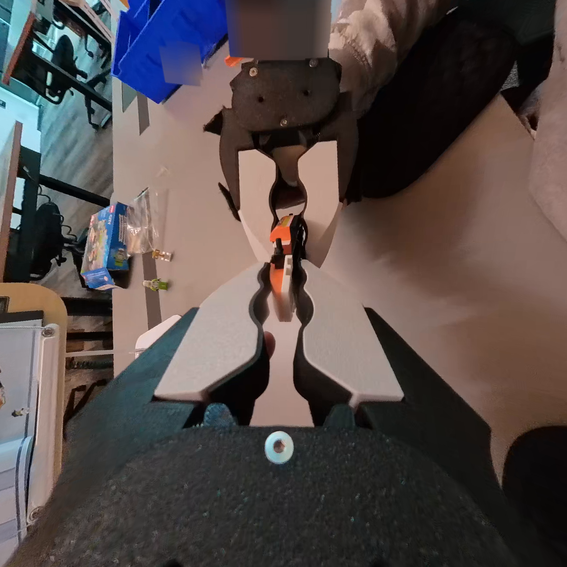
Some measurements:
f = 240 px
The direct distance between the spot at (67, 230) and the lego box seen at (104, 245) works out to 2866 mm.
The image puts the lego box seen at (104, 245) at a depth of 540 mm.
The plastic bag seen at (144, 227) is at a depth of 521 mm.
